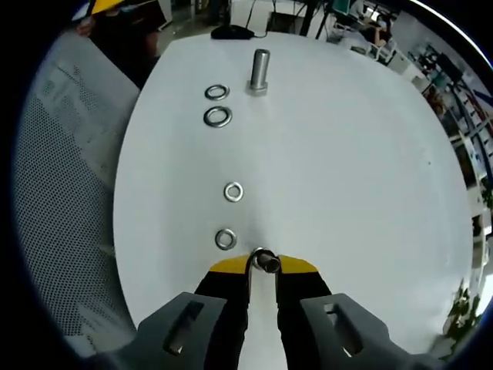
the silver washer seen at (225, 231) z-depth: 140 millimetres
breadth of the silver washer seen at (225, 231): 19 millimetres
